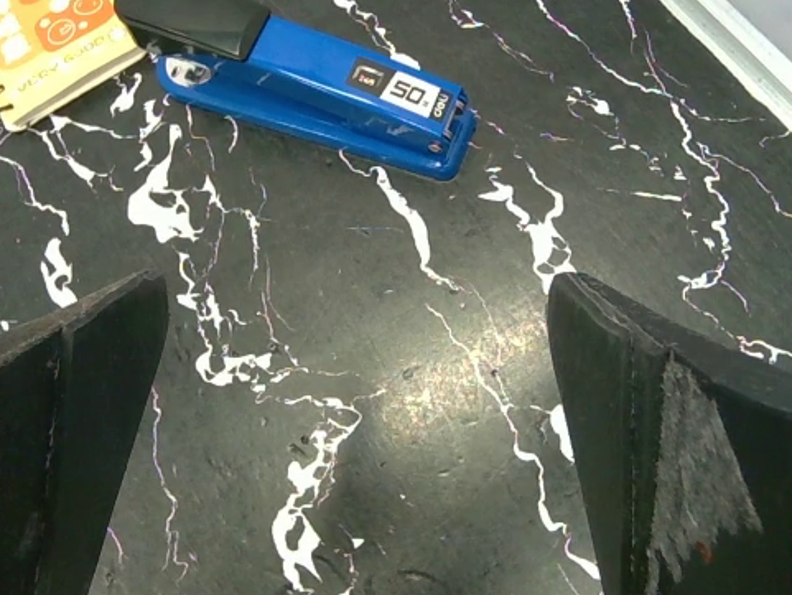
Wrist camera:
Is the gap between the gripper fingertips and the notebook seen at (x=37, y=30) at most 0.4 meters, measured in a straight line? Answer in JSON.
=> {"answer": true}
Which is it in the photo: is the notebook seen at (x=37, y=30) to the left or to the right of the blue stapler seen at (x=242, y=63)? Answer in JSON.
=> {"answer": "left"}
